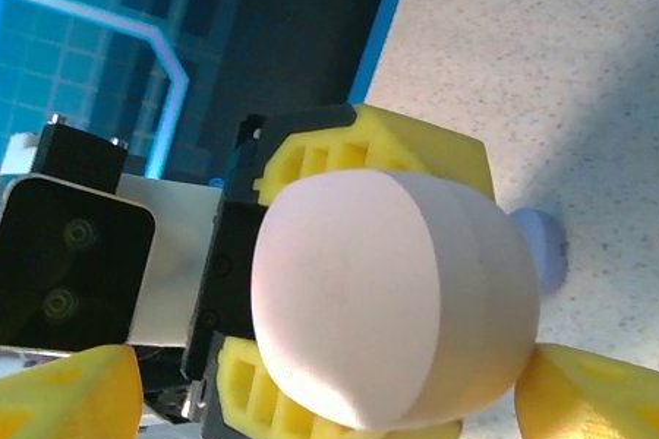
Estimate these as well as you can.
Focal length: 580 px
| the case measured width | 4.7 centimetres |
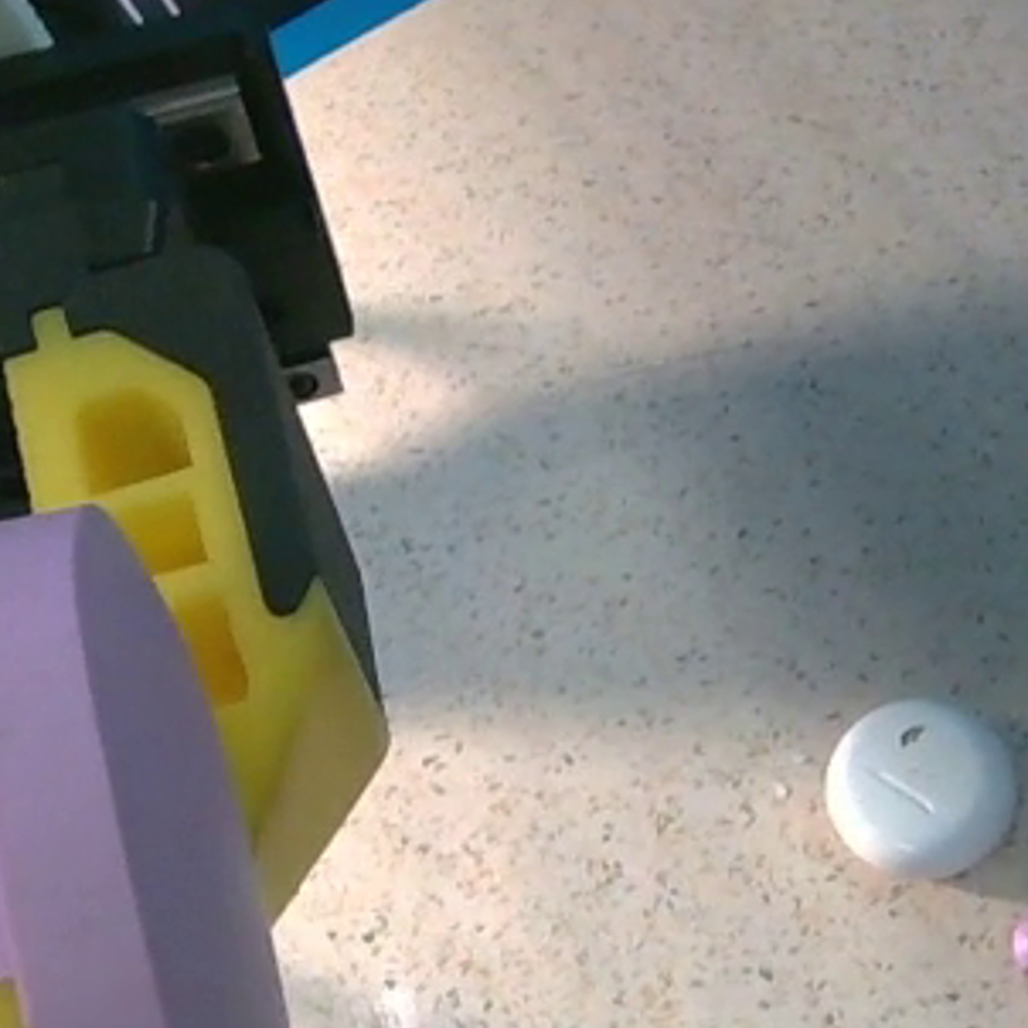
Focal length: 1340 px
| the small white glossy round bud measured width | 4.9 centimetres |
